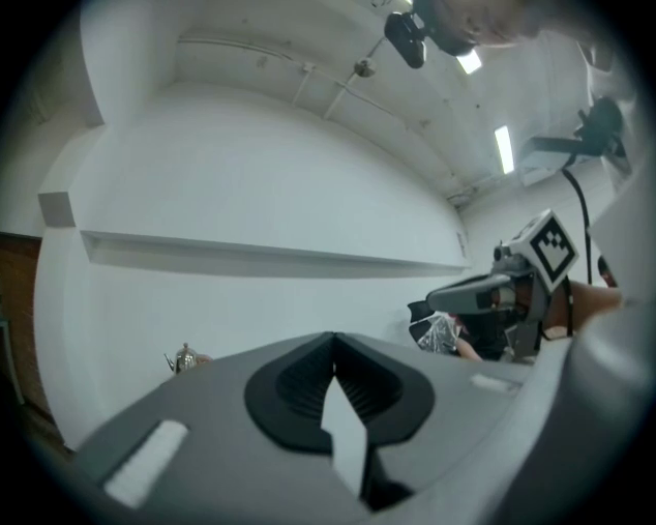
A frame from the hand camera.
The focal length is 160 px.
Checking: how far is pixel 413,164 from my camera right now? about 1814 millimetres
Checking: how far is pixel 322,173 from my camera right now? about 1003 millimetres
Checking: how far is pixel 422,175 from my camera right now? about 2010 millimetres
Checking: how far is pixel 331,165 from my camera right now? about 1072 millimetres
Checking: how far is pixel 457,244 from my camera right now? about 2231 millimetres
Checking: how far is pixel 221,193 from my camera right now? about 648 millimetres
